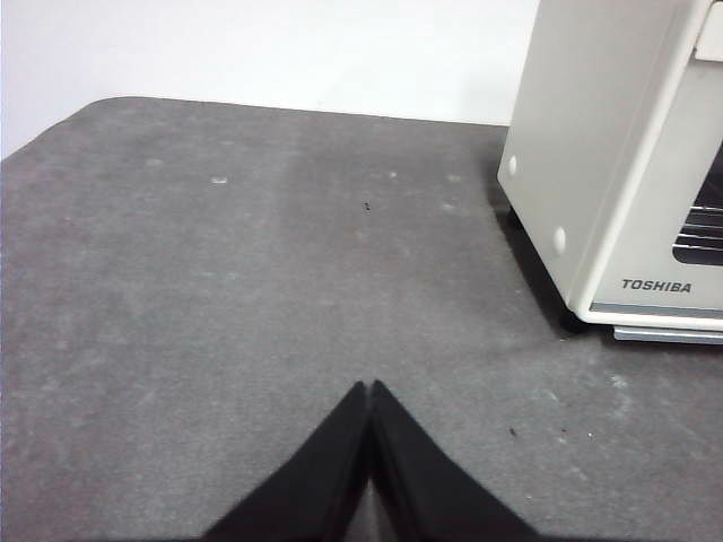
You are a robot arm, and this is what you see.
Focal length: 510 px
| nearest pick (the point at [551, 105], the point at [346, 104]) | point at [551, 105] |
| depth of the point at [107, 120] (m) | 0.602 |
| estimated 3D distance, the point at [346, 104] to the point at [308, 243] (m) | 0.351 |
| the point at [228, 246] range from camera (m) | 0.393 |
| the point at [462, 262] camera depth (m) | 0.403 |
